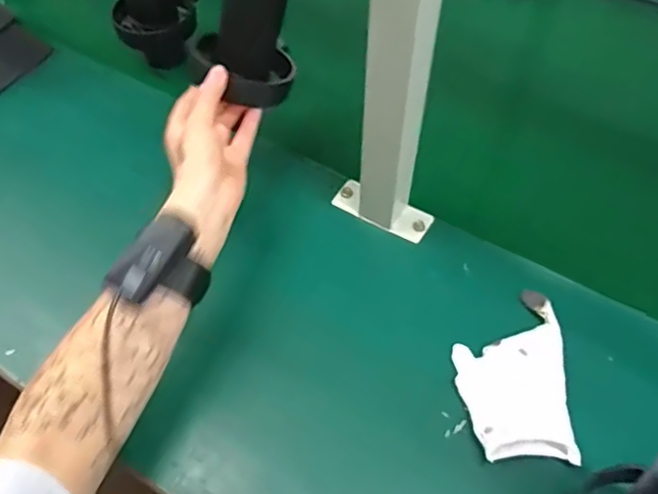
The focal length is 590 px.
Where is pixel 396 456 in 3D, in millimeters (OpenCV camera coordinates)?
(55, 172, 485)

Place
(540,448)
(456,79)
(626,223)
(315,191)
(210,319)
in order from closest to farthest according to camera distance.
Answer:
1. (540,448)
2. (210,319)
3. (315,191)
4. (456,79)
5. (626,223)

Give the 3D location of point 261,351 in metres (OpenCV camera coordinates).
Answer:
(-0.060, 0.093, 0.524)

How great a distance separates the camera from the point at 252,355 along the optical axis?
0.521 meters

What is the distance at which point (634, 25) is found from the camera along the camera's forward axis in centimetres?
91.2

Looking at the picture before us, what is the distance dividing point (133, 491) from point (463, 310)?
0.863 meters

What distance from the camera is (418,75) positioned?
44.7 centimetres

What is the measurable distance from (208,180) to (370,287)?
0.183 meters

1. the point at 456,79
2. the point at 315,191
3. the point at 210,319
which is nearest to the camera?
the point at 210,319

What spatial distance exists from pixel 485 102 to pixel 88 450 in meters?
0.930

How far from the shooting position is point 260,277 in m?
0.554

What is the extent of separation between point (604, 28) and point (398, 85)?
640 millimetres

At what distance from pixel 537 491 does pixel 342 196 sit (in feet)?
1.057

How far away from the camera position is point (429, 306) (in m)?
0.539

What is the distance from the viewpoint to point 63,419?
0.384 metres

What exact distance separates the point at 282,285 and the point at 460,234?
0.188 meters

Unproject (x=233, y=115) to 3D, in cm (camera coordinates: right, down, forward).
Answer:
(-9.1, -12.5, 55.7)

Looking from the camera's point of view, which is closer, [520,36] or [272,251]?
[272,251]

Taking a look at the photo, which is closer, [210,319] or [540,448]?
[540,448]

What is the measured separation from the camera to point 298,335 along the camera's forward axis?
53.2 cm

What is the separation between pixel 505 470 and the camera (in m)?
0.458

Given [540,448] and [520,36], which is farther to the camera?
[520,36]

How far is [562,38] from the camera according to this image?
3.115 ft
